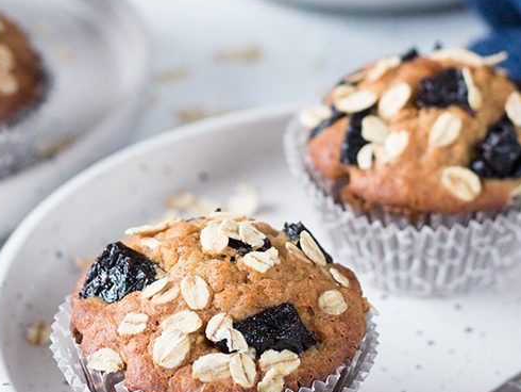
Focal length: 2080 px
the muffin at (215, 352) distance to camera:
0.479m
